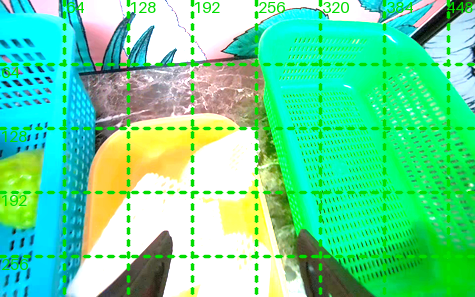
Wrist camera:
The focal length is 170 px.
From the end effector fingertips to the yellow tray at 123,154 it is 0.16 metres.
